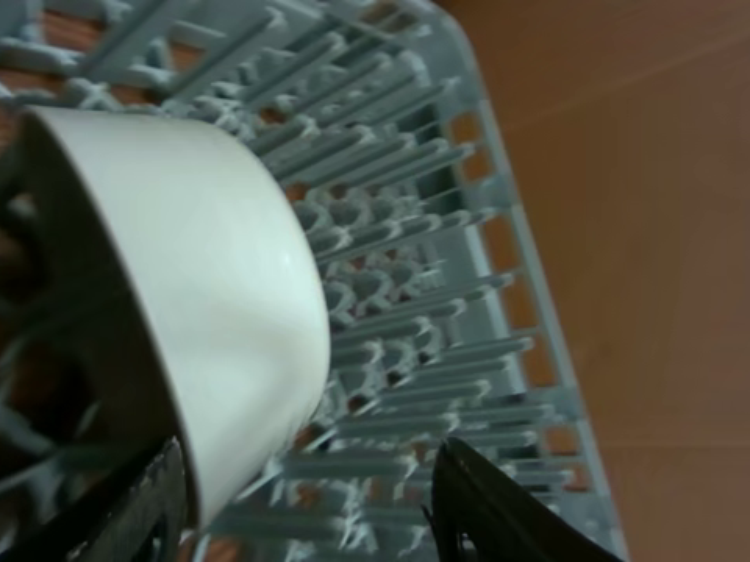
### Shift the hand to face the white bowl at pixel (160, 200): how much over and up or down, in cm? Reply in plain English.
3.2cm left and 4.1cm up to line up with the white bowl.

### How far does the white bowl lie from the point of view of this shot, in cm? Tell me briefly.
Approximately 10.9cm.

